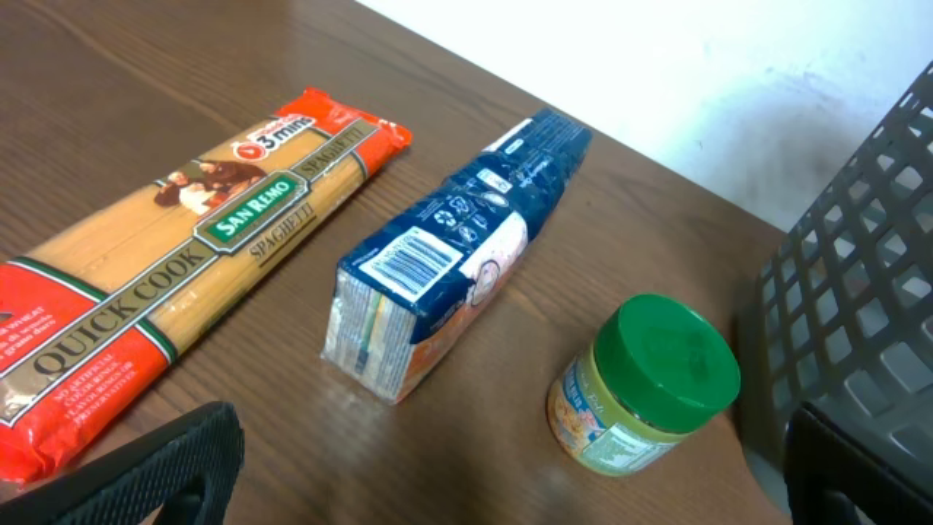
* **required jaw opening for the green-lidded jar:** 2.3 in
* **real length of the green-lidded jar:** 3.9 in
